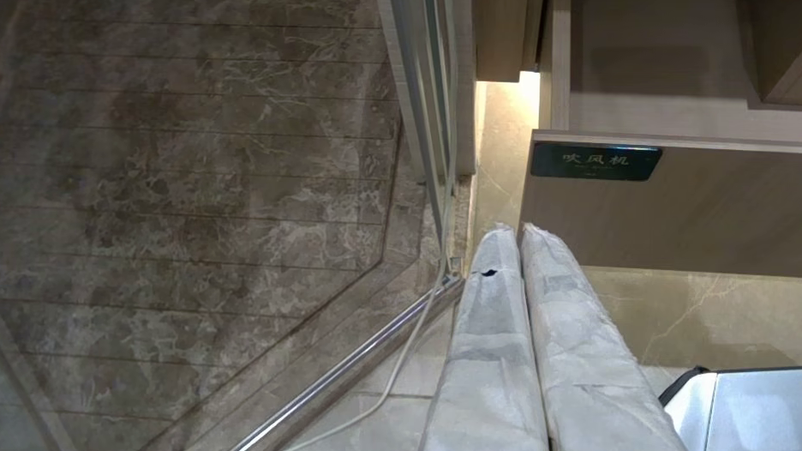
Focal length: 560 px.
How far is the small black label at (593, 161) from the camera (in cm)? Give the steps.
Real span ≈ 8.5 cm
Edges: (531, 158), (657, 165)
Span in the image = √((657 − 531)² + (165 − 158)²) = 126 px
Distance from the camera = focal length × real span / span in the image = 560 × 8.5 / 126 = 37.8 cm
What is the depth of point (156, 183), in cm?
78.1
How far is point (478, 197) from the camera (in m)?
0.803
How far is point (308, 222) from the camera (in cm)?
76.4
